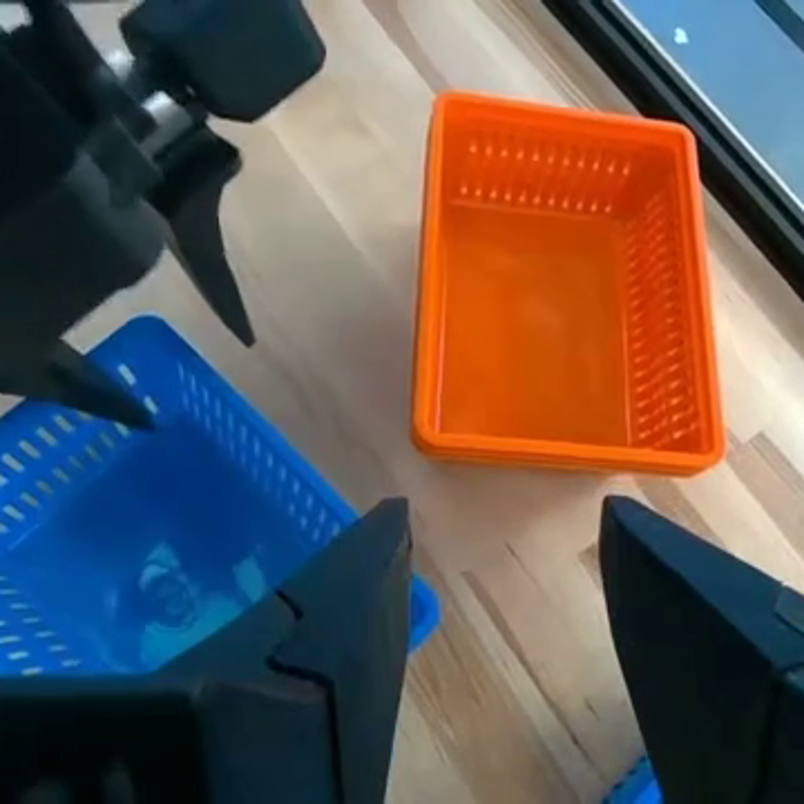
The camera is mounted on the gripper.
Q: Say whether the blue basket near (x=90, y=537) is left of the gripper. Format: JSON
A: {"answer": true}
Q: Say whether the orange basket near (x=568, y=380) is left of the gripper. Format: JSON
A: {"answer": false}
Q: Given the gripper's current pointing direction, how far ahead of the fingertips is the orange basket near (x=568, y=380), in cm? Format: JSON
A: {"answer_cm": 22.3}
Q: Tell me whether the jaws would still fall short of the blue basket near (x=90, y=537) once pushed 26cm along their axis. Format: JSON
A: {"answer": false}
